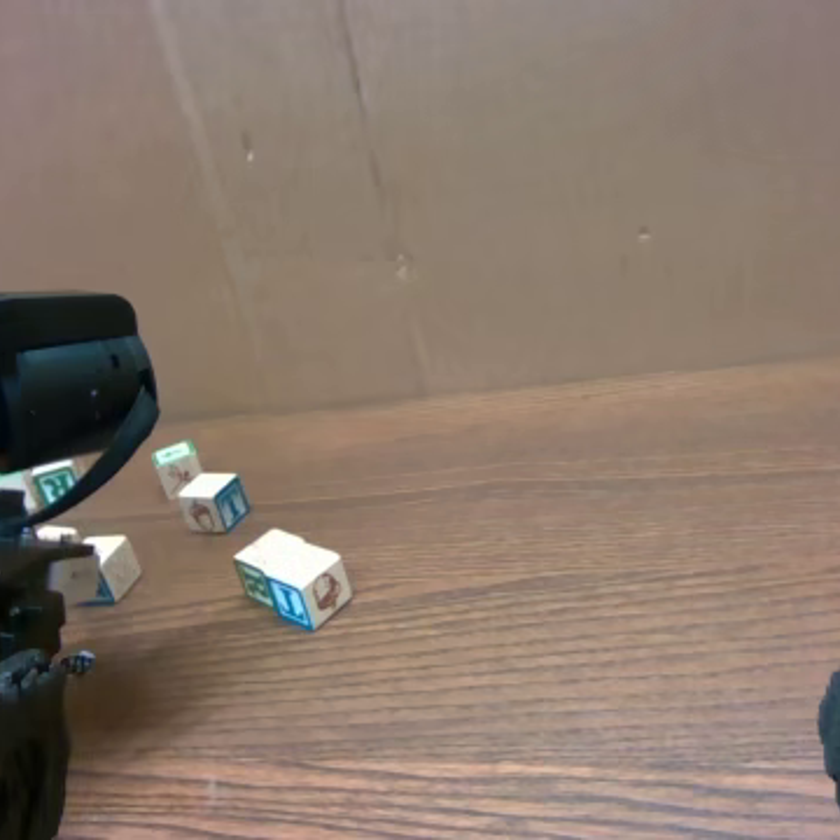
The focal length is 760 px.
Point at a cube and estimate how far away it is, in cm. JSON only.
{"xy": [213, 498], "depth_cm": 50.4}
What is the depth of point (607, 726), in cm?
31.3
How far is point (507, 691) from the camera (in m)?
0.340
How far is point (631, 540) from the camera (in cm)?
42.2
